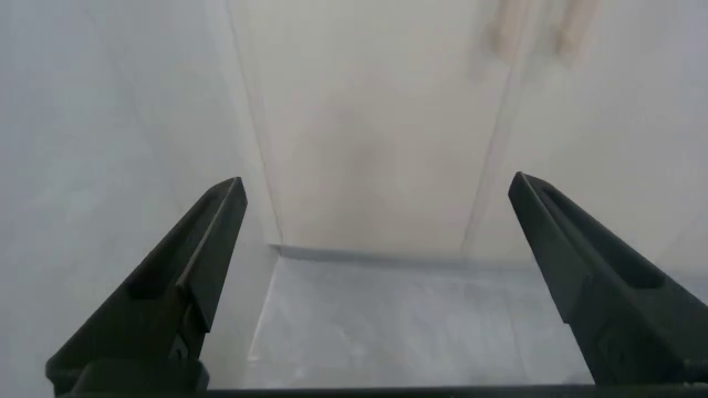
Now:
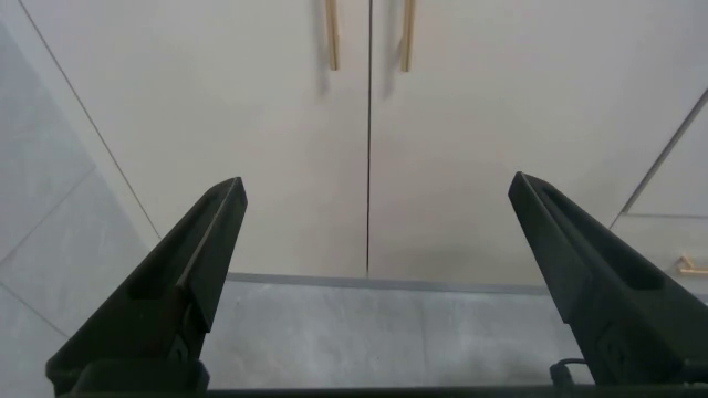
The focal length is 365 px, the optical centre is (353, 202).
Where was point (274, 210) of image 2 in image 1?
[396, 188]
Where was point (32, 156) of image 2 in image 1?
[220, 130]
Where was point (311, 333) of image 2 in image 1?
[403, 307]
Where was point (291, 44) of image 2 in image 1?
[456, 39]
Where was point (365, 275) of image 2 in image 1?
[459, 253]
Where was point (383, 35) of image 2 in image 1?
[535, 33]
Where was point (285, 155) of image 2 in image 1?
[421, 136]
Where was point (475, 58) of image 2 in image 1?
[607, 53]
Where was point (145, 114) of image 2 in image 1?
[309, 97]
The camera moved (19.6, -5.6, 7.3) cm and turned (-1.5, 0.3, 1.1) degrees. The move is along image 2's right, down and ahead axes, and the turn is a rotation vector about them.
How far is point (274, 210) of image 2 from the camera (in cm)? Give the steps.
In image 1: (396, 188)
Lens distortion: small
Corrected for the turn = (396, 188) rotated by (1.5, -0.3, -1.1) degrees = (394, 178)
Parallax in x = 394 − 274 = 120 px
Pixels from centre = 394 − 353 = 41 px
Depth = (focal length × move right − pixels from centre × move ahead) ÷ parallax = (365 × 19.6 − 41 × 7.3) ÷ 120 = (7154 − 299.3) ÷ 120 = 6854.7 ÷ 120 = 57.1 cm
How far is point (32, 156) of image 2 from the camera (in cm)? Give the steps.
In image 1: (220, 130)
Lens distortion: small
Corrected for the turn = (220, 130) rotated by (1.5, -0.3, -1.1) degrees = (216, 122)
Parallax in x = 216 − 32 = 184 px
Pixels from centre = 216 − 353 = -137 px
Depth = (focal length × move right − pixels from centre × move ahead) ÷ parallax = (365 × 19.6 − (-137) × 7.3) ÷ 184 = (7154 − (-1000.1)) ÷ 184 = 8154.1 ÷ 184 = 44.3 cm
